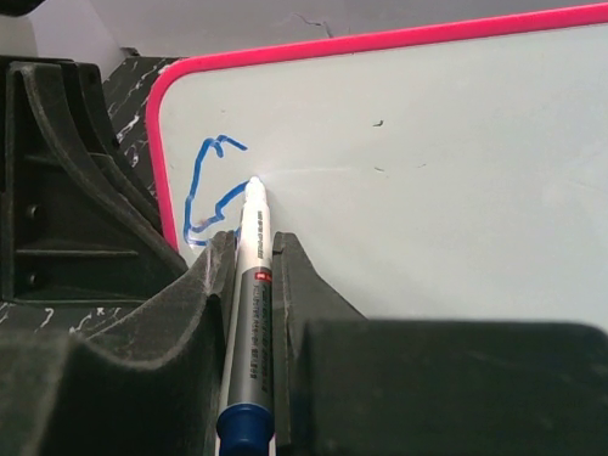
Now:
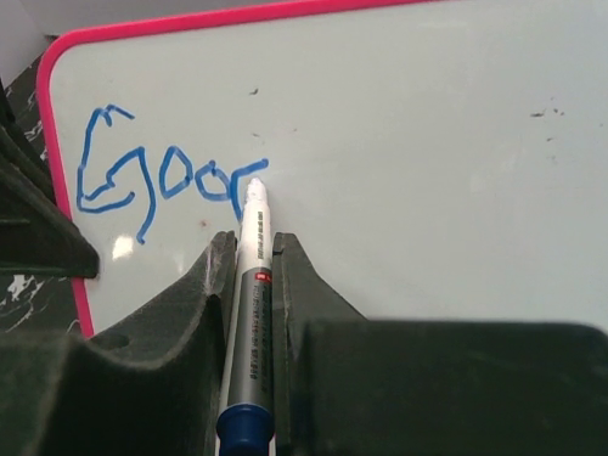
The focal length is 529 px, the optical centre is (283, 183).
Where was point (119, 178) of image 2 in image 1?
[229, 210]
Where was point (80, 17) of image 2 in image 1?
[156, 29]
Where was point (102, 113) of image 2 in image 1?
[213, 144]
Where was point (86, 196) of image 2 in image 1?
[194, 228]
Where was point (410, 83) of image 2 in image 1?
[555, 115]
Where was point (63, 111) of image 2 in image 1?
[173, 141]
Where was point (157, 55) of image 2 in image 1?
[272, 84]
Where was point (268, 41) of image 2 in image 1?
[393, 70]
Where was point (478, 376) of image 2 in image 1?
on the gripper
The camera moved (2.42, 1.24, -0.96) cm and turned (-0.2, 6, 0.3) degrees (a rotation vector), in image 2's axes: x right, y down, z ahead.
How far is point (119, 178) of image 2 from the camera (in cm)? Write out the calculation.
Same point in image 1: (229, 210)
Lens distortion: small
Without the rotation = (229, 210) rotated by (0.2, -6, -0.3) degrees = (172, 209)
Parallax in x = 172 − 119 = 53 px
Pixels from centre = 172 − 283 = -111 px
Depth = (focal length × move right − pixels from centre × move ahead) ÷ parallax = (529 × 2.42 − (-111) × (-0.96)) ÷ 53 = (1280.18 − 106.56) ÷ 53 = 1173.62 ÷ 53 = 22.1 cm
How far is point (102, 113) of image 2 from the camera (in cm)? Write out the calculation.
Same point in image 1: (213, 144)
Lens distortion: small
Without the rotation = (213, 144) rotated by (0.2, -6, -0.3) degrees = (155, 142)
Parallax in x = 155 − 102 = 53 px
Pixels from centre = 155 − 283 = -128 px
Depth = (focal length × move right − pixels from centre × move ahead) ÷ parallax = (529 × 2.42 − (-128) × (-0.96)) ÷ 53 = (1280.18 − 122.88) ÷ 53 = 1157.3 ÷ 53 = 21.8 cm
